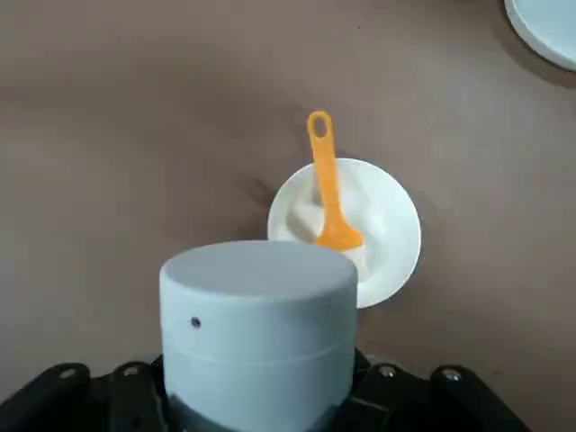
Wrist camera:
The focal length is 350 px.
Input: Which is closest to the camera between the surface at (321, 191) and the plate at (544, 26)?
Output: The surface at (321, 191).
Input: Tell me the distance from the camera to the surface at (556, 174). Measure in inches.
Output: Roughly 13.7 inches.
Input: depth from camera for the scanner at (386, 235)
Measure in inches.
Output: The camera can't see the scanner from here.
